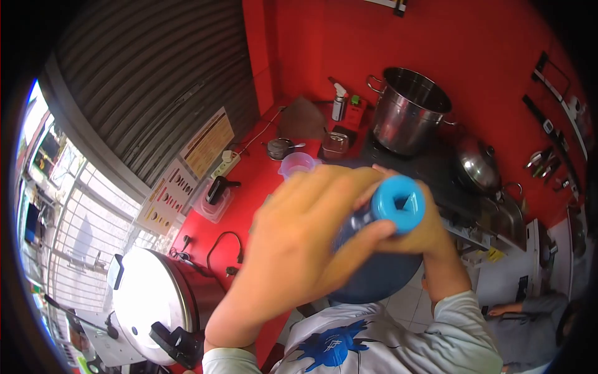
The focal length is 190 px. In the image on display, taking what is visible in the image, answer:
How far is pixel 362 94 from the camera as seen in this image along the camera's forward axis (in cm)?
95.8

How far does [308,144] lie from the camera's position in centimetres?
101.0

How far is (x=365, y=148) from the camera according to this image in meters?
0.847

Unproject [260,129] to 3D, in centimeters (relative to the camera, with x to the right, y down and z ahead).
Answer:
(-28.1, -37.9, 105.3)

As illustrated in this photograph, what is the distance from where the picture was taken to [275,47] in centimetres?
89.1

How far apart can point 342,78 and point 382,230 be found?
105.2cm

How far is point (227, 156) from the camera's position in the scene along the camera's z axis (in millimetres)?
882

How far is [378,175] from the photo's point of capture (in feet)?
0.469

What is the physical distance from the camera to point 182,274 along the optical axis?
0.417 meters

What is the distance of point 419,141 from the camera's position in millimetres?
706

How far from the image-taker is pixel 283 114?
111.0cm

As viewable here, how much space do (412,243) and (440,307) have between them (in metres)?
0.207

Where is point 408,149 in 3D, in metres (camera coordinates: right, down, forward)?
(0.449, -0.203, 0.761)

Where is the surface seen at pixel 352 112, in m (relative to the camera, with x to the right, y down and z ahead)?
(0.247, -0.465, 0.991)
